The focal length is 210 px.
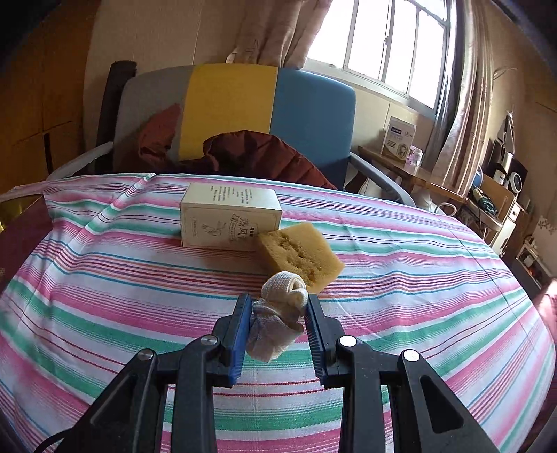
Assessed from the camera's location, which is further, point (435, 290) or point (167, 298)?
point (435, 290)

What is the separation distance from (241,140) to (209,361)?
1.751ft

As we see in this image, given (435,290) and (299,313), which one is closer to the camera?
(299,313)

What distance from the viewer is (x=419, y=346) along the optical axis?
14.7 centimetres

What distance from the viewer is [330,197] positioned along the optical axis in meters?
0.38

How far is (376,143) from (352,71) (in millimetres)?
501

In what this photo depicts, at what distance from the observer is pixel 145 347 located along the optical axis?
11.3cm

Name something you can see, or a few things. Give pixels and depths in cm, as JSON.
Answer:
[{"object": "rolled cream sock", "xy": [278, 313], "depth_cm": 10.8}, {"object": "cream carton", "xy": [230, 219], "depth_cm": 19.5}, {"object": "striped tablecloth", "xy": [104, 299], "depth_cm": 13.1}, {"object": "maroon jacket", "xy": [264, 152], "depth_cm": 51.0}, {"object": "yellow sponge", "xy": [302, 256], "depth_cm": 18.4}, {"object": "white box", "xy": [398, 138], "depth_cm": 91.5}]

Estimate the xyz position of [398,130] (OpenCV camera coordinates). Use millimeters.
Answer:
(648, -604, 892)

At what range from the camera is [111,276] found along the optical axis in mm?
151

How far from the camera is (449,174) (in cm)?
108.7

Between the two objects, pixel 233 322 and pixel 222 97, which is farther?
pixel 222 97

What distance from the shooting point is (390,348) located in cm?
14.5

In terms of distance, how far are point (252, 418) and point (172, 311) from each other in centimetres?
9.6

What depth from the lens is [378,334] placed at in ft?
0.52

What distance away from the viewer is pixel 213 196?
195 mm

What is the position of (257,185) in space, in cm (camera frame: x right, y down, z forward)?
(-3.4, -10.2, 36.7)

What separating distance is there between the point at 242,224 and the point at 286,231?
41 mm
